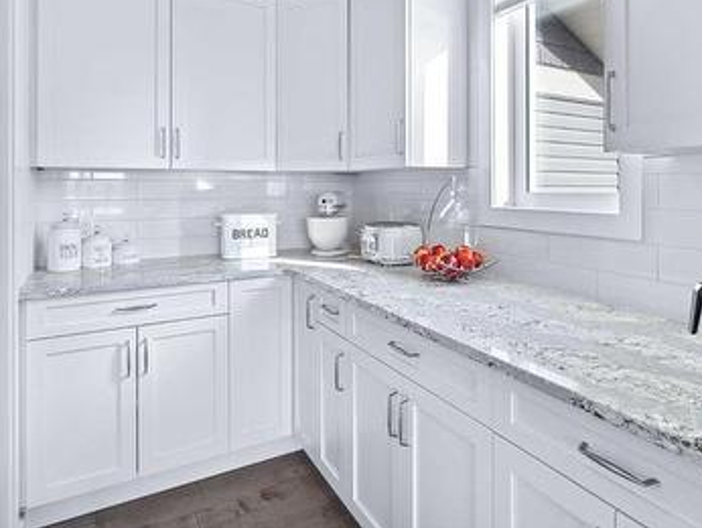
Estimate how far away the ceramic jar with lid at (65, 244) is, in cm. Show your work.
Edge pixels: (64, 215), (64, 273)
True size ≈ 25.1 cm
Apparent size = 273 - 215 = 58 px
Focal length ≈ 510 px
Distance from the camera = focal length · true size / apparent size = 510 · 25.1 / 58 = 220.7 cm
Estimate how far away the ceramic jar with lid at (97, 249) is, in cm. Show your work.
Edge pixels: (96, 228), (96, 270)
True size ≈ 19.2 cm
Apparent size = 270 - 228 = 42 px
Distance from the camera = focal length · true size / apparent size = 510 · 19.2 / 42 = 233.1 cm
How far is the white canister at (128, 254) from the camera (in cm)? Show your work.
Edge pixels: (126, 237), (126, 267)
True size ≈ 14.2 cm
Apparent size = 267 - 237 = 30 px
Distance from the camera = focal length · true size / apparent size = 510 · 14.2 / 30 = 241.4 cm
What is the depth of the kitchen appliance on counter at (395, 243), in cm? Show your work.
Edge pixels: (359, 243), (422, 243)
True size ≈ 30.5 cm
Apparent size = 422 - 359 = 63 px
Distance from the camera = focal length · true size / apparent size = 510 · 30.5 / 63 = 246.9 cm
